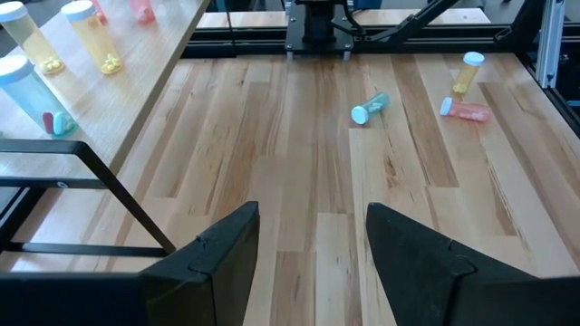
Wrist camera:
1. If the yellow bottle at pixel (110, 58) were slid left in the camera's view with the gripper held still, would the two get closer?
no
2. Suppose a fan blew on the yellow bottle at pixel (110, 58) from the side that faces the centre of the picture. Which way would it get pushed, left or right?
left
